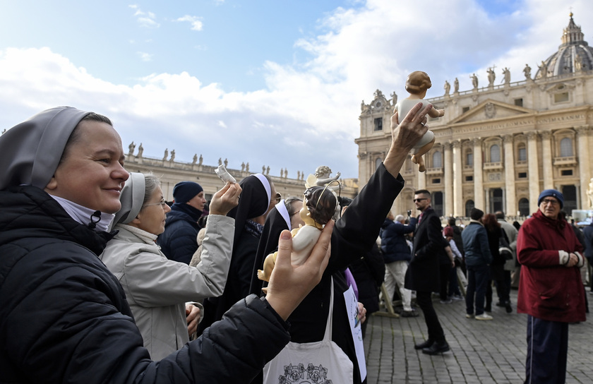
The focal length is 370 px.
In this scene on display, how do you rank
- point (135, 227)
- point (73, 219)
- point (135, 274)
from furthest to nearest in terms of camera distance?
point (135, 227), point (135, 274), point (73, 219)

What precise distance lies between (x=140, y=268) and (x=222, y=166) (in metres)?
0.87

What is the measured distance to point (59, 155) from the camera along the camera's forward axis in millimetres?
1153

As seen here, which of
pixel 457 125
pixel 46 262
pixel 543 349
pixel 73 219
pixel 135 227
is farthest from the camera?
pixel 457 125

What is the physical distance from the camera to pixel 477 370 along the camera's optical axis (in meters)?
4.85

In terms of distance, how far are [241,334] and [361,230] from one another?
1.16 m

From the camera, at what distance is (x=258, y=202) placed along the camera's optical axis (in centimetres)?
296

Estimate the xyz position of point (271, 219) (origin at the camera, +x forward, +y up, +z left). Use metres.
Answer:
(2.30, -0.17, 0.15)

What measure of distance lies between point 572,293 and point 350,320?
283 cm

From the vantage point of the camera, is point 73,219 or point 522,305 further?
point 522,305

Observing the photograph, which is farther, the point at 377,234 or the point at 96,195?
the point at 377,234

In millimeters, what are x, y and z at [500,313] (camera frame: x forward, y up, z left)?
(8414, -2729, -4590)

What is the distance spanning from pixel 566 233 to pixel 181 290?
4.04 metres

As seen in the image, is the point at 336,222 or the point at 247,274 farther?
the point at 247,274

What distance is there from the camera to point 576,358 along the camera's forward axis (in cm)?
527

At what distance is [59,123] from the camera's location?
119cm

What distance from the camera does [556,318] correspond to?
143 inches

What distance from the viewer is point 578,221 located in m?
16.8

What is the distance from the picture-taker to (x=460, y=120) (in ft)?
143

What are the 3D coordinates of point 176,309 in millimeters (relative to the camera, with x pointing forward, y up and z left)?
(2082, -656, 671)

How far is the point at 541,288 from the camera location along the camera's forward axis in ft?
12.4

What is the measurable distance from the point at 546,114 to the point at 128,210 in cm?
4723

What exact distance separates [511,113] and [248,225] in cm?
4618
